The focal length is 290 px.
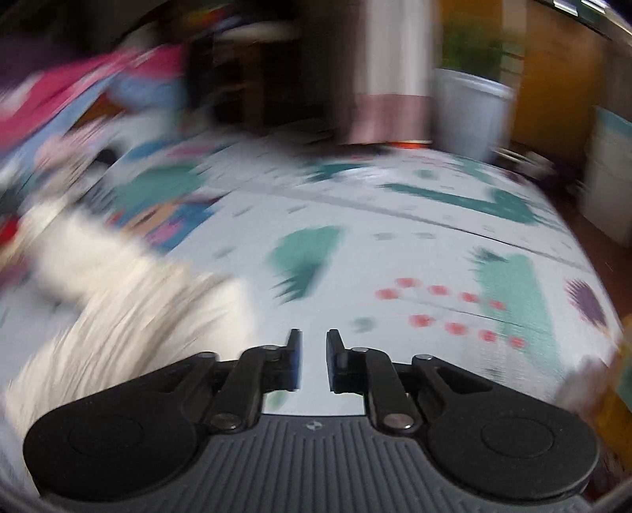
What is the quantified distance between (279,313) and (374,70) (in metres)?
0.73

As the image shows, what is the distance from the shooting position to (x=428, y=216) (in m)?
0.57

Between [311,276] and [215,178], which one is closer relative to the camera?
[311,276]

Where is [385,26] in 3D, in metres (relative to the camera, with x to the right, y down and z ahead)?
(0.217, -0.688, 0.618)

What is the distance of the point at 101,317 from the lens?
0.33m

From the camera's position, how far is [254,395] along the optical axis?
6.7cm

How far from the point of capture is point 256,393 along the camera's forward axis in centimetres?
6.8

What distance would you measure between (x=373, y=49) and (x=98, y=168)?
788mm

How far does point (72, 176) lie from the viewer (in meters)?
0.47

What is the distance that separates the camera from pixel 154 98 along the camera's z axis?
0.98 metres

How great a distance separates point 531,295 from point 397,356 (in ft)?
0.92

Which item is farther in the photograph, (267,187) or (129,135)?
(129,135)

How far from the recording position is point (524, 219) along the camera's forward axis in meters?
0.60

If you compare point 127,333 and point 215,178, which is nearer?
point 127,333

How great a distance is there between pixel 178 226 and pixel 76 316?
0.26 m

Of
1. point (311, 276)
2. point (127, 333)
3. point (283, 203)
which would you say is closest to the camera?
point (127, 333)

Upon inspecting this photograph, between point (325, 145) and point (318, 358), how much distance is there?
0.87m

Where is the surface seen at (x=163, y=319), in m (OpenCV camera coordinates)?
(-0.183, 0.068, 0.332)

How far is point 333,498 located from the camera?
3.6cm

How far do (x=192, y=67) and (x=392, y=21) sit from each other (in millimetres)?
848

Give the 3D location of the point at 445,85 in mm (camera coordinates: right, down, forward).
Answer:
(536, -714, 917)

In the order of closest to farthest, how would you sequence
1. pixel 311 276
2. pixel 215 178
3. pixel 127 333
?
pixel 127 333 < pixel 311 276 < pixel 215 178

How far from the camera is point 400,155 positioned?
3.072ft
